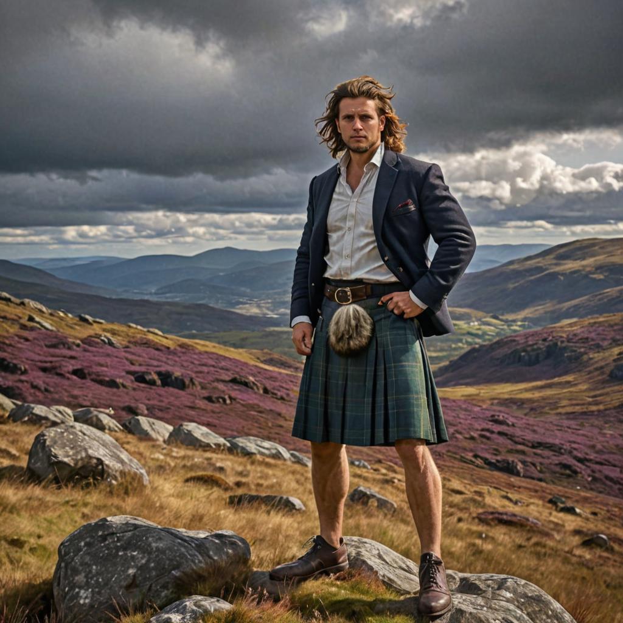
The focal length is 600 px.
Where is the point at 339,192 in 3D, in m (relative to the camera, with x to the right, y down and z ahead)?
(0.24, -1.02, 5.13)

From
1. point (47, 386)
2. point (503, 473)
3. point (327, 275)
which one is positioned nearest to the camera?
point (327, 275)

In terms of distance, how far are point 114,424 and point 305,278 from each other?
18238 millimetres

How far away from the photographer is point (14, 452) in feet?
37.7

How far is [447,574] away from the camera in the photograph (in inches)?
218

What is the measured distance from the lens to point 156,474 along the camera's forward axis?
40.1ft

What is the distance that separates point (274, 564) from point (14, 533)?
273 cm

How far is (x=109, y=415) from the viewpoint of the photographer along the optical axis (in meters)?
26.3

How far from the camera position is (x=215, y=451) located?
21766 millimetres

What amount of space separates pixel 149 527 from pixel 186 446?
17.3 m

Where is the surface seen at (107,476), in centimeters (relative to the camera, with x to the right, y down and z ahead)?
(-306, 247, 897)

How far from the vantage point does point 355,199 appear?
16.2 feet

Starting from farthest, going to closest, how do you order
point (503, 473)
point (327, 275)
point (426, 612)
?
point (503, 473), point (327, 275), point (426, 612)

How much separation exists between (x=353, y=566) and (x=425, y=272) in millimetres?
2744

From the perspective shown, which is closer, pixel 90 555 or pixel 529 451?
pixel 90 555

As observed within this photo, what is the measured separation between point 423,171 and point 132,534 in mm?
3858

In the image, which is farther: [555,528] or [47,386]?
[47,386]

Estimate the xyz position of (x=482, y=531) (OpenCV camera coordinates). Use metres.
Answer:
(5.01, 6.43, 17.47)

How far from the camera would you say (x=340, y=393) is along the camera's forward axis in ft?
16.2

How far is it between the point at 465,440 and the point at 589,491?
11169 millimetres

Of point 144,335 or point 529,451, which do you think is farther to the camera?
point 144,335

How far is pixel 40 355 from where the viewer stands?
128ft

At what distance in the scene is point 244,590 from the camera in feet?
15.5
